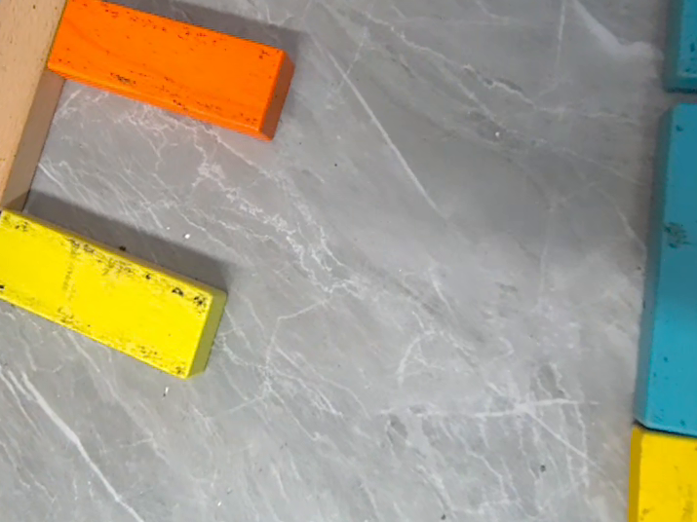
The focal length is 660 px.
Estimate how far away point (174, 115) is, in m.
0.251
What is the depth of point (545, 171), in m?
0.218
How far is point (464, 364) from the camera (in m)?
0.217
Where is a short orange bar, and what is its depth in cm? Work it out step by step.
Pixel: (212, 75)
Edges: (159, 106), (183, 24)
Span in the image = √((183 − 159)² + (106 − 24)²) = 85 px
True span ≈ 2.9 cm
Distance = focal length × true span / span in the image = 660 × 2.9 / 85 = 22.5 cm
